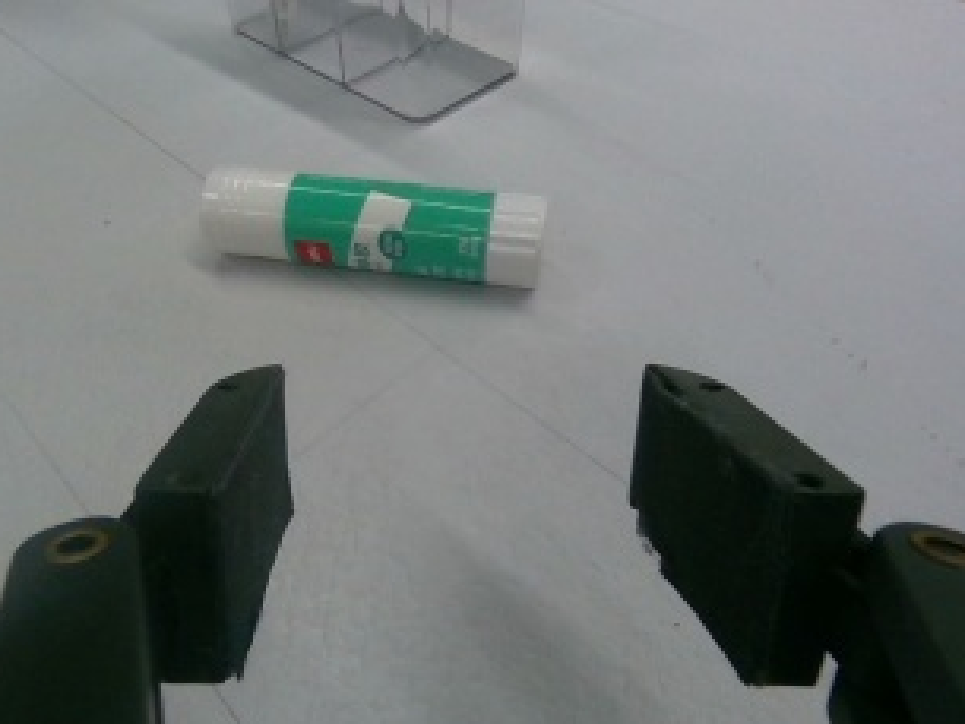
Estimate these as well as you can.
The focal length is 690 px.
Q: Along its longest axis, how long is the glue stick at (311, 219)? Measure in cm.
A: around 9.4 centimetres
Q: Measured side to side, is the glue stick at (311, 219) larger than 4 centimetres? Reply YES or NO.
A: NO
